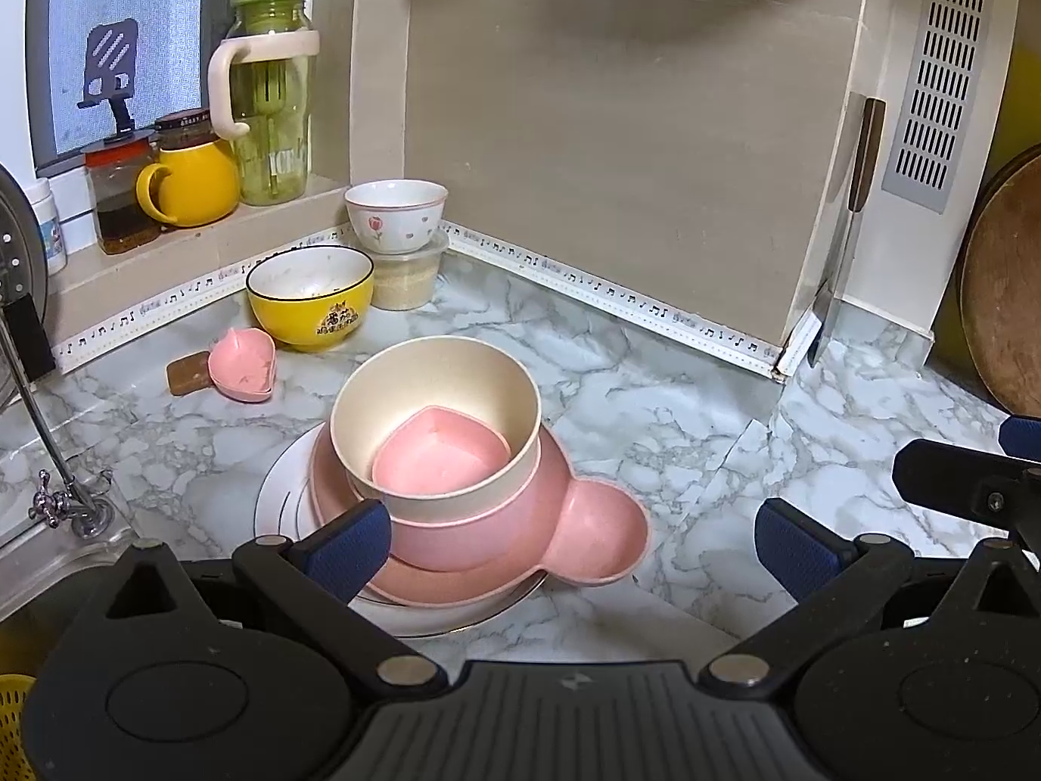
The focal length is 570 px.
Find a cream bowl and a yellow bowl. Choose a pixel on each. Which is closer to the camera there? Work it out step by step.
Cream bowl: at (473, 378), depth ≈ 33.5 cm
Yellow bowl: at (330, 299), depth ≈ 47.5 cm
Compare the depths: 33.5 < 47.5
Answer: cream bowl
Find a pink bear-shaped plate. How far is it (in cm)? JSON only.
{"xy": [586, 534], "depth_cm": 32.9}
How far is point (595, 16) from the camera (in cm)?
43.8
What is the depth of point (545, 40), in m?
0.477
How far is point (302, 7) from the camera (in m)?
0.460
